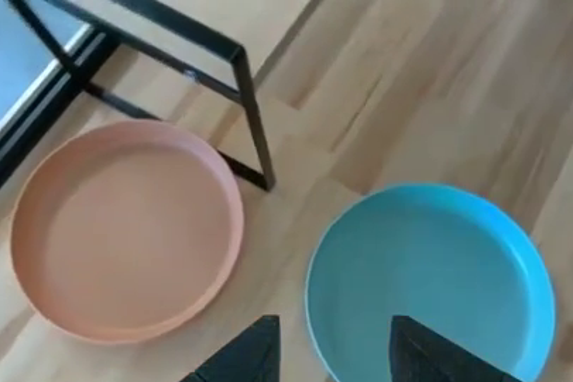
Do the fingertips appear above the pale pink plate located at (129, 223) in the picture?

No.

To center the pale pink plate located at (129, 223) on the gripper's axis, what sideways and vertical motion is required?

15.3 centimeters to the left, 4.8 centimeters down.

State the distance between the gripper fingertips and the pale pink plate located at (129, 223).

31.5 centimeters.

